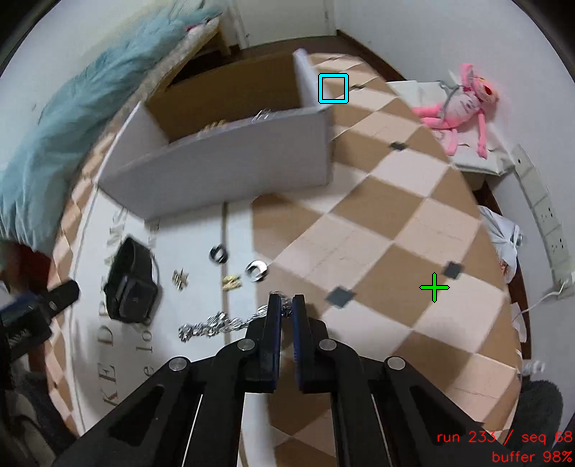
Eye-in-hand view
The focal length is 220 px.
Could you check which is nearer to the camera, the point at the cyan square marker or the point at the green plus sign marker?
The point at the green plus sign marker.
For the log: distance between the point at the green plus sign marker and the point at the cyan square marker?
0.25 m.
